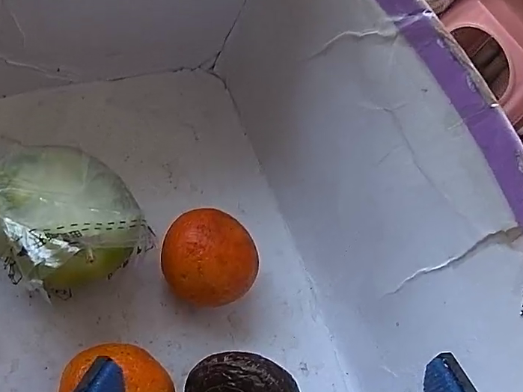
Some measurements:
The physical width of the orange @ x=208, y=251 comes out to 4 centimetres.
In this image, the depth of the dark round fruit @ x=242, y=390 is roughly 15 centimetres.
